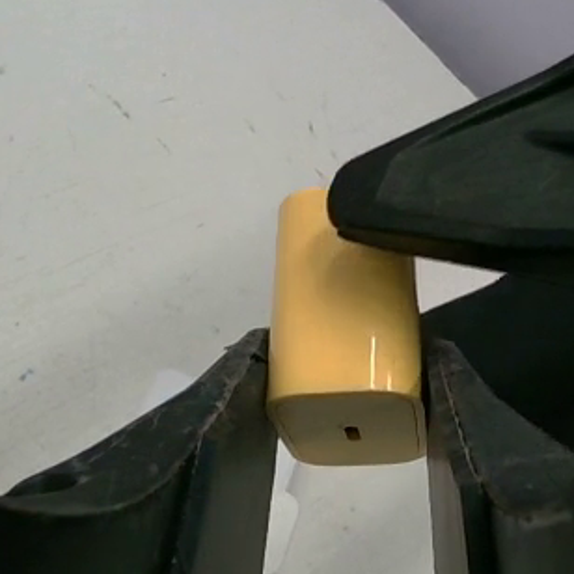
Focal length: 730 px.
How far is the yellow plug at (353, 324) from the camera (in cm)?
12.9
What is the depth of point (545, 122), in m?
0.117
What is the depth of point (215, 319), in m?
0.401
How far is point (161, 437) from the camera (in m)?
0.091
